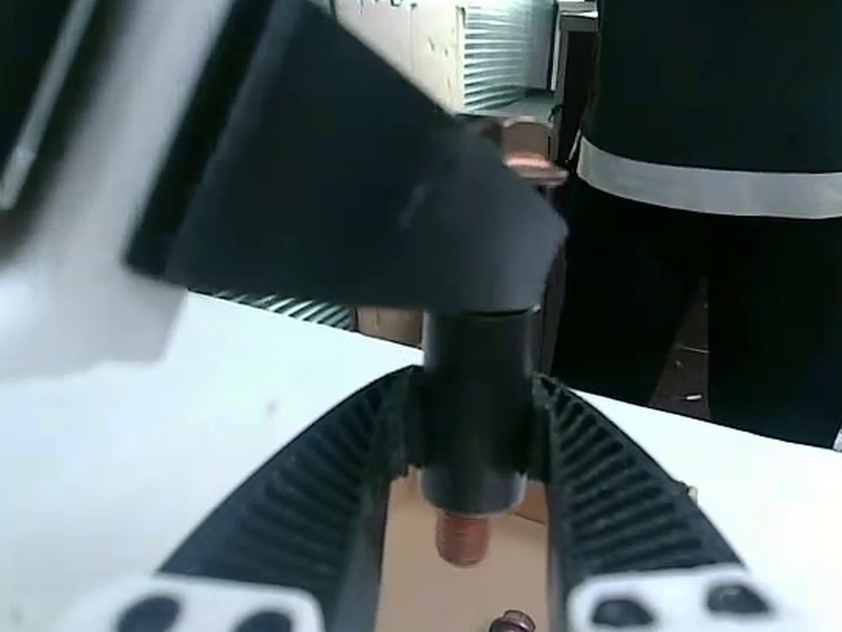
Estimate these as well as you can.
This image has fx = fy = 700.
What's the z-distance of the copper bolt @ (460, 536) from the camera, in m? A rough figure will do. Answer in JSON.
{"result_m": 0.14}

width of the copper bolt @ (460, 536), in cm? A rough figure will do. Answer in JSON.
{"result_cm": 1}

